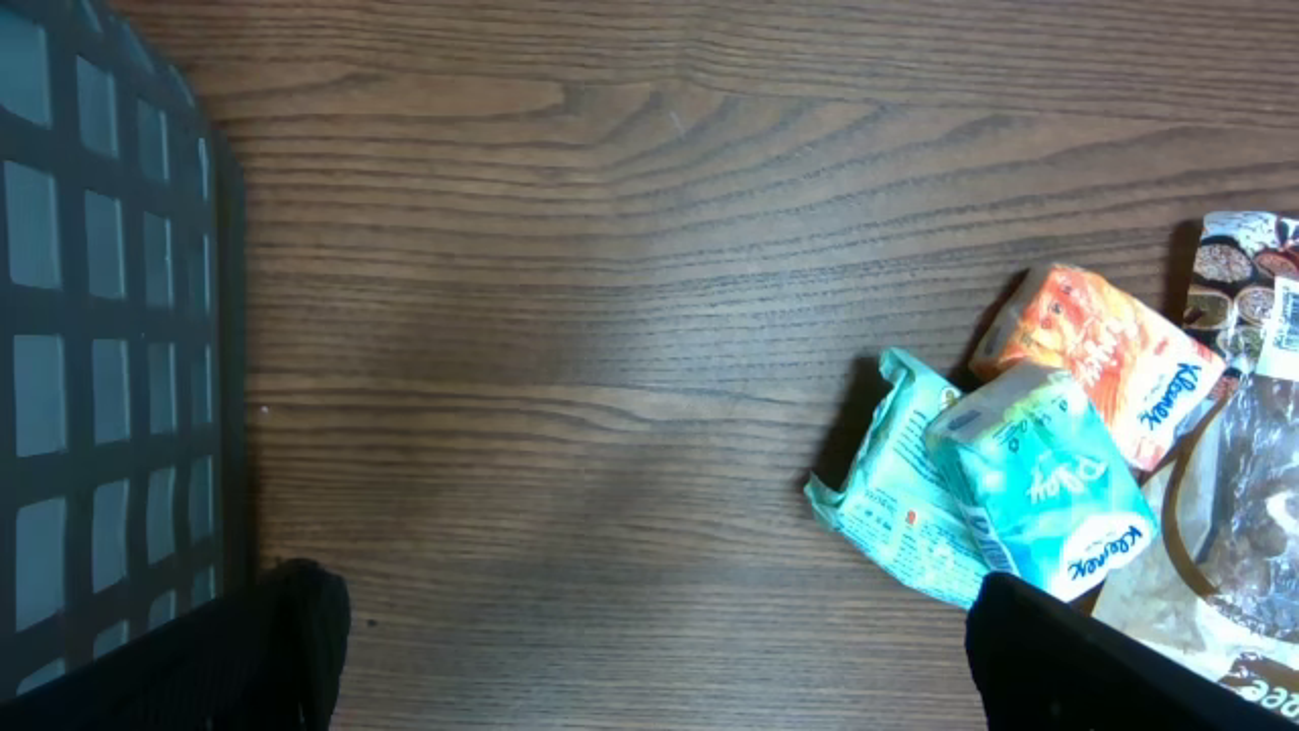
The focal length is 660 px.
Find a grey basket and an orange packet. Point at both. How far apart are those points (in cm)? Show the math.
Grey basket: pixel (118, 173), depth ≈ 16.8 cm
Orange packet: pixel (1070, 323), depth ≈ 25.1 cm
Gap in the image plane ≈ 29.9 cm
Depth gap = 25.1 - 16.8 = 8.3 cm
Distance = sqrt(gap in the image plane^2 + depth gap^2) = sqrt(29.9^2 + 8.3^2) = 31.0 cm
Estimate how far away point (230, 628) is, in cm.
7.4
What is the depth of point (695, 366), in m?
0.27
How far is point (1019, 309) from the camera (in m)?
0.26
